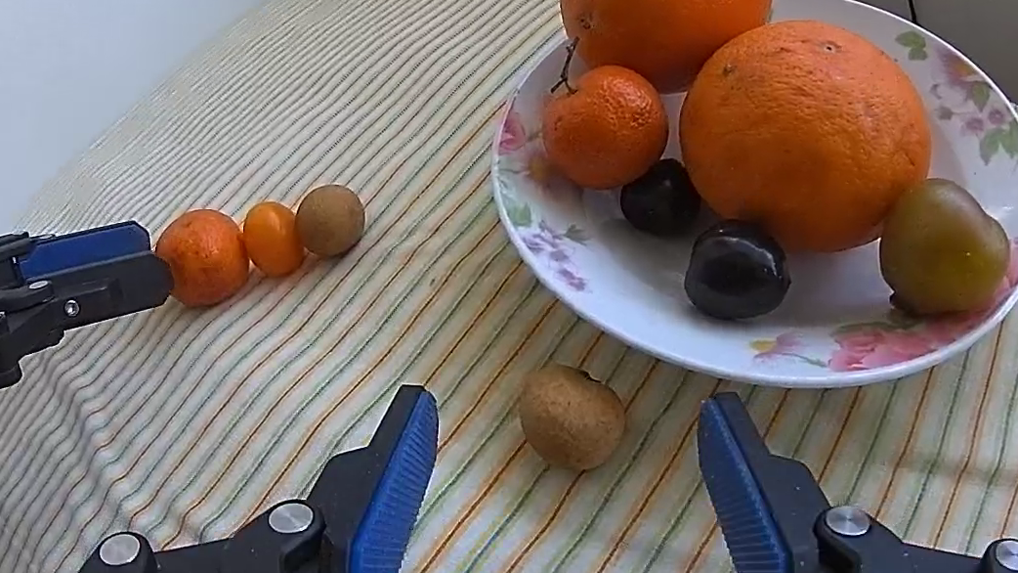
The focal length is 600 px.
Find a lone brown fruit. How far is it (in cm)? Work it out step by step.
Location: (571, 430)
Edges: (516, 401), (622, 436)
Apparent size = sqrt((622 - 516)^2 + (436 - 401)^2) = 112 px
True size ≈ 2.7 cm
Depth = focal length * true size / apparent size = 600 * 2.7 / 112 = 14.5 cm
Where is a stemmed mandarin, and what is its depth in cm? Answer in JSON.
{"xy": [605, 127], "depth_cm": 16.3}
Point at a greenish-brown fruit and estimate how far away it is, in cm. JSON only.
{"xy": [945, 246], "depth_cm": 11.9}
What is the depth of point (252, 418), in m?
0.171
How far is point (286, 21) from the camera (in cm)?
36.2
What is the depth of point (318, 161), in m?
0.253
